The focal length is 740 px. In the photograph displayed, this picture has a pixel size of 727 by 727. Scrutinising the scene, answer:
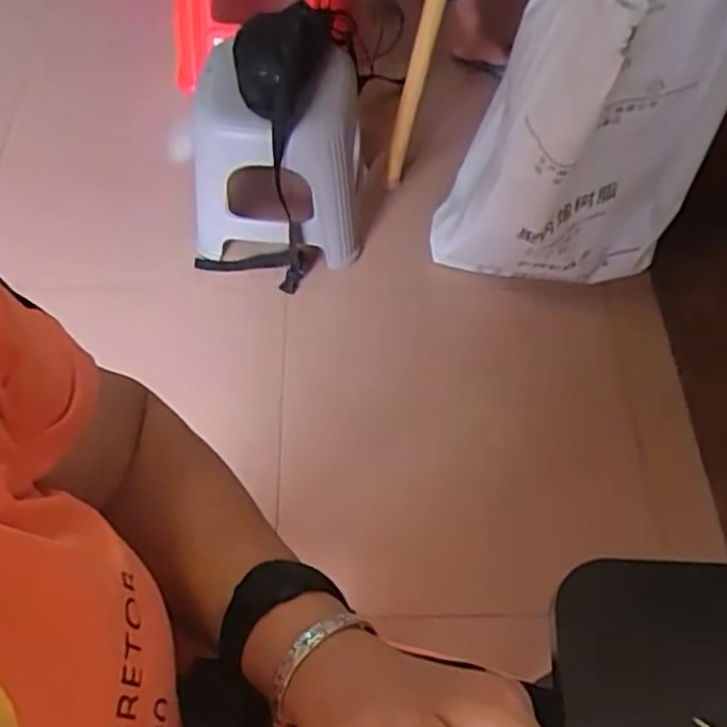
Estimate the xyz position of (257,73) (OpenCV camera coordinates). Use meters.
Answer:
(-0.171, -0.468, 1.196)

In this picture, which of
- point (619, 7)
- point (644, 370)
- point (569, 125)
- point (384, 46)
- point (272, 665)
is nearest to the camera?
point (272, 665)

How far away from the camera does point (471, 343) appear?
4.207 feet

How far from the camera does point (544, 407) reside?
1.244m

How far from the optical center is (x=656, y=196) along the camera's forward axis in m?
1.302

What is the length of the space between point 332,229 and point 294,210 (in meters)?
0.079

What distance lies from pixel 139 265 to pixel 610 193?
1.455 m

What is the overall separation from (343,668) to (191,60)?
4.879 ft

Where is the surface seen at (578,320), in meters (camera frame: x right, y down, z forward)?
(0.366, -0.074, 1.265)

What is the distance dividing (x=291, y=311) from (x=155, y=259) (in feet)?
2.919

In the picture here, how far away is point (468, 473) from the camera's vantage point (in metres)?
1.327

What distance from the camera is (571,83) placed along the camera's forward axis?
3.165 ft

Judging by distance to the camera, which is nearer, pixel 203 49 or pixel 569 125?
pixel 569 125

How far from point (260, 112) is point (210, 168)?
0.137 m

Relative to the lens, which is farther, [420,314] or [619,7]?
[420,314]

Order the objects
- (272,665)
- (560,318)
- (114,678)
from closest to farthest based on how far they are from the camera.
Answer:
(114,678) < (272,665) < (560,318)

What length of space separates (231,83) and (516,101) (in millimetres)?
444

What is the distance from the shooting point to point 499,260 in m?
1.370

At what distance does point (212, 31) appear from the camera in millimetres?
1489

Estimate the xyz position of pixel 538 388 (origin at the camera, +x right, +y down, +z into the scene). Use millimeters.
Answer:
(293, 42, 1240)

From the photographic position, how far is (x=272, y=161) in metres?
1.197

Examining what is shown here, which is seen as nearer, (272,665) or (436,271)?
(272,665)

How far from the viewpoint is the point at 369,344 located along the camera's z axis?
1.377 metres
